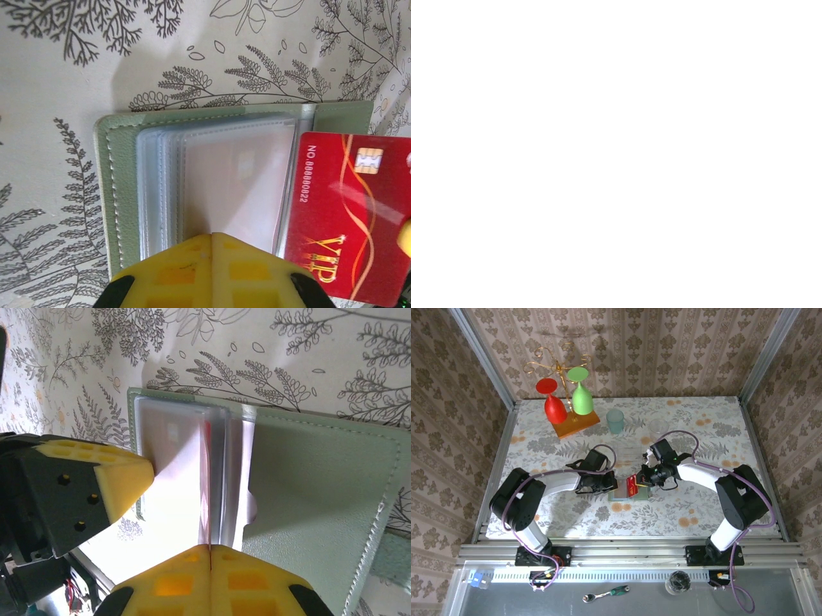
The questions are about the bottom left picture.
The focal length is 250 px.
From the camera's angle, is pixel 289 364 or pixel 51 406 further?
pixel 51 406

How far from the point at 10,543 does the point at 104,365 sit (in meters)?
0.136

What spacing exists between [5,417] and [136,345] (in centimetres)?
39.9

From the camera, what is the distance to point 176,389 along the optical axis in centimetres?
15.1

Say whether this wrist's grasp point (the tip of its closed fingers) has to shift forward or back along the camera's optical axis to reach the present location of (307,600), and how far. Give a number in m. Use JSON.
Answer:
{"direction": "back", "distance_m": 0.037}

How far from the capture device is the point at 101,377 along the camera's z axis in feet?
0.659

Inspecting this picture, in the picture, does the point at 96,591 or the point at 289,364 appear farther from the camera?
the point at 96,591

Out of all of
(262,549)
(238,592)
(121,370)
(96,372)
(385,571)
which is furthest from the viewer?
(96,372)

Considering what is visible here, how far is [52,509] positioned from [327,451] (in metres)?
0.135

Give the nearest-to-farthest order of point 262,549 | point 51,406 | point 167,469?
1. point 262,549
2. point 167,469
3. point 51,406

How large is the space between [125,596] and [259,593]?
0.032 metres

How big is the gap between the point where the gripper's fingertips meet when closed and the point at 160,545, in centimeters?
13.0

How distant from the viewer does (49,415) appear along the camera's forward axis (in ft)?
0.971

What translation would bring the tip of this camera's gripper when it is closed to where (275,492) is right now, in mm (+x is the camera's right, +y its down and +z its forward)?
(32, -21, 28)

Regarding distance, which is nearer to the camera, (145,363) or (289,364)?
(289,364)

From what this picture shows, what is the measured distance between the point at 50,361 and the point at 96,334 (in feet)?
0.332

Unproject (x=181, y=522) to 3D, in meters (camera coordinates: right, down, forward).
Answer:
(-0.018, 0.043, 0.177)

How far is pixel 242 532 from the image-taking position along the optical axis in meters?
0.140

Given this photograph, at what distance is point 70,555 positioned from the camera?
394 millimetres

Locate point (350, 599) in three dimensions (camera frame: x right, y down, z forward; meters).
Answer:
(0.067, 0.064, 0.115)

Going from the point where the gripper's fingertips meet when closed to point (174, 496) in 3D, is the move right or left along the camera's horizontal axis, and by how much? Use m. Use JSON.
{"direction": "left", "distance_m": 0.023}

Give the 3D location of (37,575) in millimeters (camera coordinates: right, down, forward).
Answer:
(-254, 169, 368)

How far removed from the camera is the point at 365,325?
8.6cm

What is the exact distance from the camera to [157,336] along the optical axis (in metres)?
0.149

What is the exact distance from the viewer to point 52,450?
135 millimetres

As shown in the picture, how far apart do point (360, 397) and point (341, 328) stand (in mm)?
26

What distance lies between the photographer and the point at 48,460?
120 millimetres
